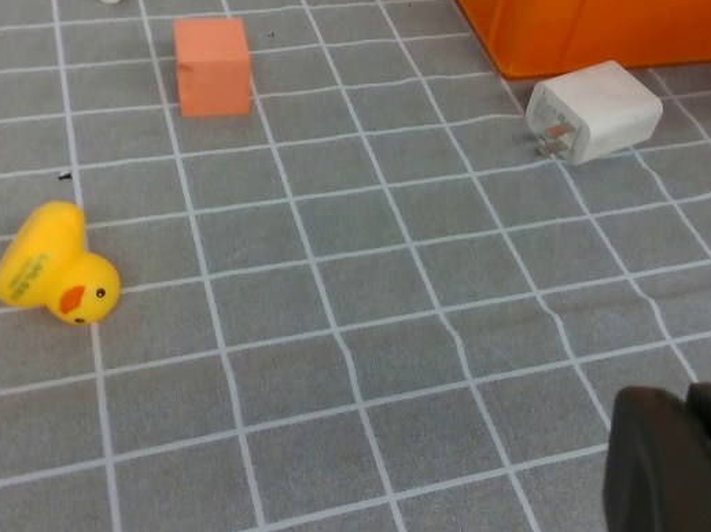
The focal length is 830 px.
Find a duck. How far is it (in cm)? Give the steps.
Pixel: (45, 268)
Opposite edges: (49, 308), (79, 208)
Apparent size = sqrt((79 - 49)**2 + (308 - 208)**2) = 104 px
Physical size ~ 4.2 cm
Distance = focal length * physical size / apparent size = 830 * 4.2 / 104 = 33.5 cm
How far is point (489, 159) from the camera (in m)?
0.446
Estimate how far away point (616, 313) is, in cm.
38.3
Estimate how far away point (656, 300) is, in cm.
39.0
